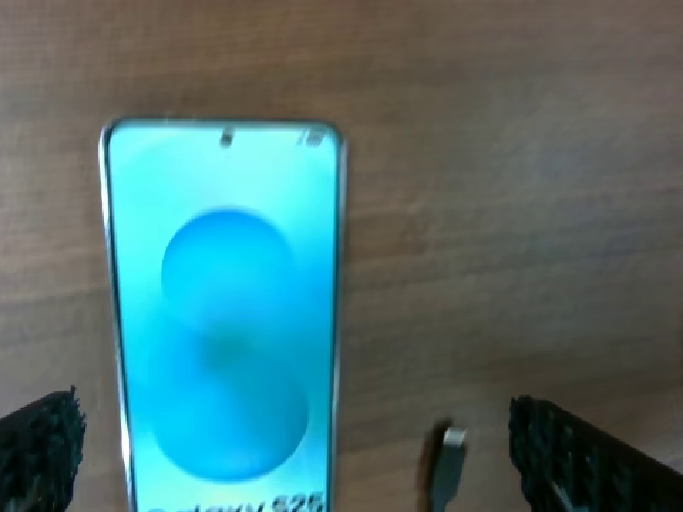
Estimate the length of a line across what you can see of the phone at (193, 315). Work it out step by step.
Actual span ≈ 7.1 cm
Opposite edges: (114, 315), (337, 315)
Span in pixels = 337 - 114 = 223 px
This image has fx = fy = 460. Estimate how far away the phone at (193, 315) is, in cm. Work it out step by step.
Distance = focal length × actual span / span in pixels = 460 × 7.1 / 223 = 14.6 cm
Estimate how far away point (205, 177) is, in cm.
13.6
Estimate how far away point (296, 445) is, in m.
0.162
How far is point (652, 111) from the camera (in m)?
0.171
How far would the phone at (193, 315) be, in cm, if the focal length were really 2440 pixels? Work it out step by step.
Distance = focal length × actual span / span in pixels = 2440 × 7.1 / 223 = 77.7 cm
